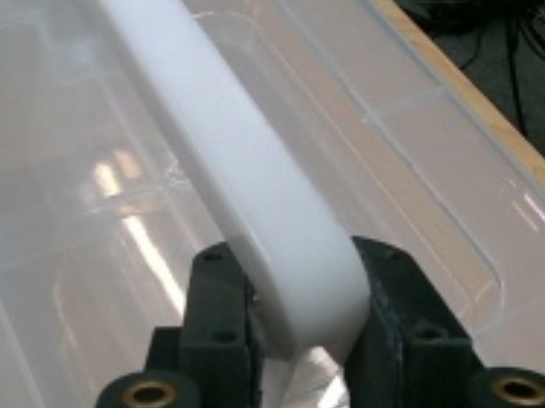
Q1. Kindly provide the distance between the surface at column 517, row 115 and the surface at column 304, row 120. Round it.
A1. Roughly 126 cm

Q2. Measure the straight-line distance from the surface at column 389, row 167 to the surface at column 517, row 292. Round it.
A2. Roughly 11 cm

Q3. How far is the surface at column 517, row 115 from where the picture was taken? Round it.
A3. Roughly 154 cm

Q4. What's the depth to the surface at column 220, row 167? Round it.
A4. Roughly 11 cm

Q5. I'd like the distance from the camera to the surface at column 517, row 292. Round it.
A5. Roughly 37 cm

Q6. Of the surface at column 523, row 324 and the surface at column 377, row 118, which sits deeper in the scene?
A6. The surface at column 377, row 118

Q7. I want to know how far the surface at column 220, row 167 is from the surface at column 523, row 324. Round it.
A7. Roughly 30 cm

